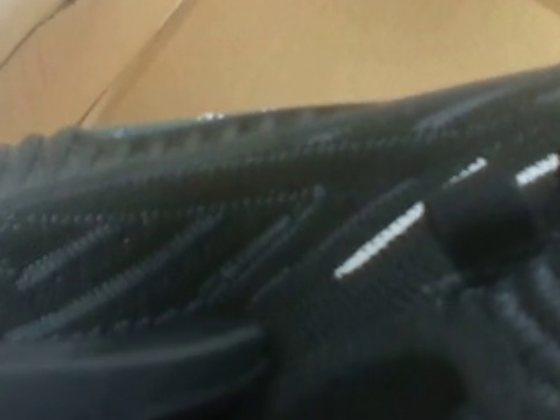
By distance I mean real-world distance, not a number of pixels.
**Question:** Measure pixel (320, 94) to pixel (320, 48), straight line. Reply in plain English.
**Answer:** My estimate is 1.9 centimeters.

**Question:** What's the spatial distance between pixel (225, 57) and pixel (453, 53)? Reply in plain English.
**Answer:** Around 9.0 centimeters, point to point.

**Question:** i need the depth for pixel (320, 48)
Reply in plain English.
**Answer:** 42.4 centimeters, roughly.

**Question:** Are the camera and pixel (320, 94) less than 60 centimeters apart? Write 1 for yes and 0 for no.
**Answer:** 1

